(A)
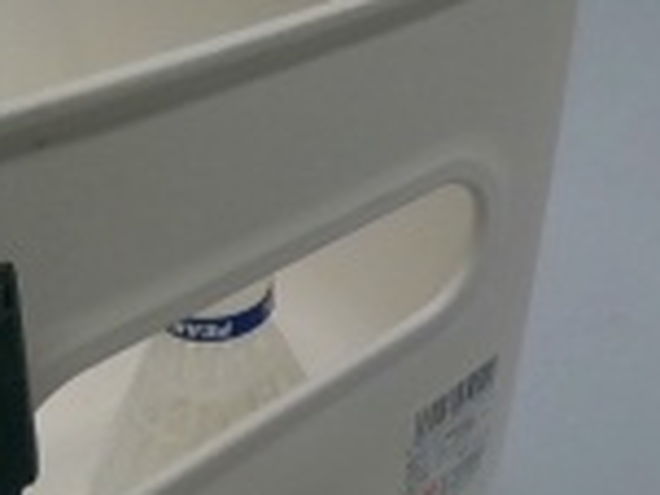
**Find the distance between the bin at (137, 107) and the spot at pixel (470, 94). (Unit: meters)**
0.058 metres

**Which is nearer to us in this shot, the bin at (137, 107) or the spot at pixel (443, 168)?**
The bin at (137, 107)

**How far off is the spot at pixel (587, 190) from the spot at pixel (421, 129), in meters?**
0.250 metres

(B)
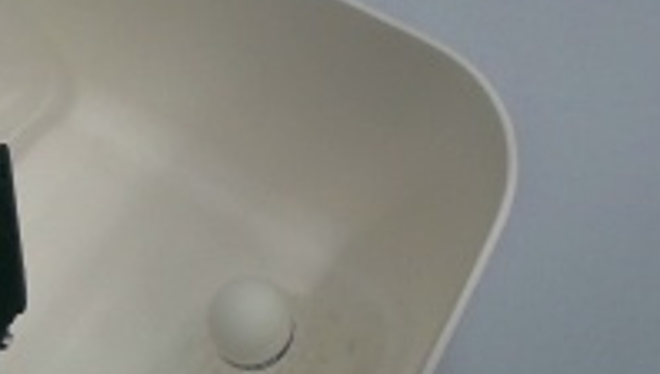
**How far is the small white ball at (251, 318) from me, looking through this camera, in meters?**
0.235 metres

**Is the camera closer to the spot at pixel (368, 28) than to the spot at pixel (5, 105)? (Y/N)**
Y

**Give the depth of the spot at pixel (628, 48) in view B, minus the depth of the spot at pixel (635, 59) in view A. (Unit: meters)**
-0.129 metres

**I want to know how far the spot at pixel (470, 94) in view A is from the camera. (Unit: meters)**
0.142 metres

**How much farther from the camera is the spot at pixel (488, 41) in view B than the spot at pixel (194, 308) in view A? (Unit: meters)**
0.235 metres

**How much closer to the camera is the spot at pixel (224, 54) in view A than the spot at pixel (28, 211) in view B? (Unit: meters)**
0.221 metres

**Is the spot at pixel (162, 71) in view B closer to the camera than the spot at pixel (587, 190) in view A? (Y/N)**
Y

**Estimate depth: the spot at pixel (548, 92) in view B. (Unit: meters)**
0.343 metres

